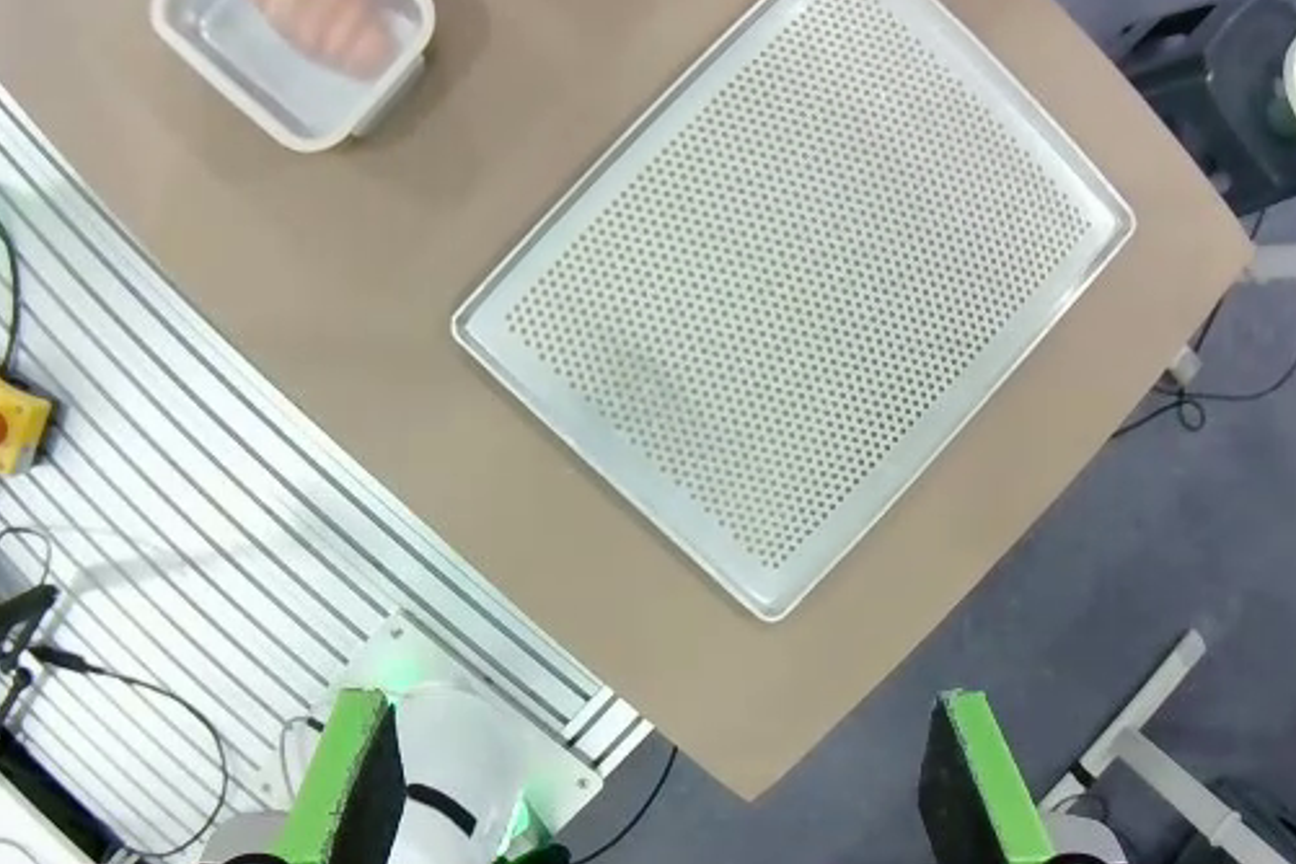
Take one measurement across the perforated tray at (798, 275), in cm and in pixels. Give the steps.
True size ≈ 30.8 cm
Edges: (641, 118), (964, 421)
Apparent size = sqrt((964 - 641)^2 + (421 - 118)^2) = 443 px
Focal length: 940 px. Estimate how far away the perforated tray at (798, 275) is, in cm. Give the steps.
Distance = focal length * true size / apparent size = 940 * 30.8 / 443 = 65.4 cm
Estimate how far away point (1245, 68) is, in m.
1.067
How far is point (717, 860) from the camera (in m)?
1.650
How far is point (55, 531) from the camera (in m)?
0.760
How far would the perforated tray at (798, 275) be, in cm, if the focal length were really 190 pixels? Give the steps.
Distance = focal length * true size / apparent size = 190 * 30.8 / 443 = 13.2 cm
